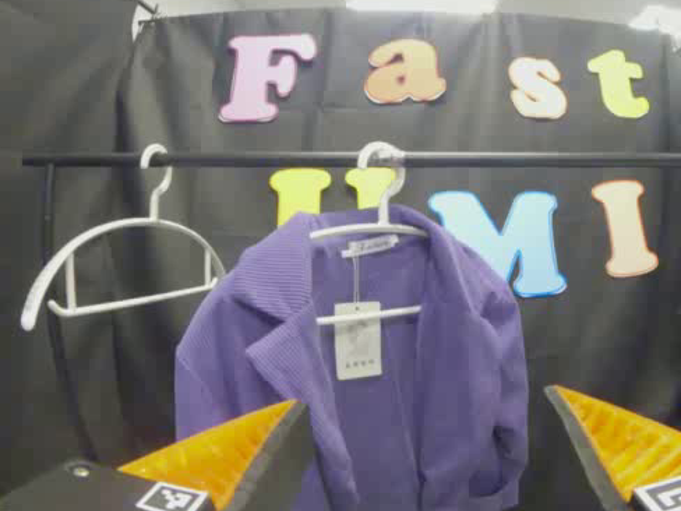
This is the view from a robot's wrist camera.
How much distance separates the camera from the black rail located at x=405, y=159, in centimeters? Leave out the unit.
46
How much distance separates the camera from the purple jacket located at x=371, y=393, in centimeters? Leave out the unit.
48
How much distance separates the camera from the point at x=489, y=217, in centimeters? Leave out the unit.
108
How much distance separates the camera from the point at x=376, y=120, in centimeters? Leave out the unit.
123
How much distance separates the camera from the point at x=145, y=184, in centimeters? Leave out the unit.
117
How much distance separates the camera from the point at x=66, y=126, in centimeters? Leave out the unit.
103
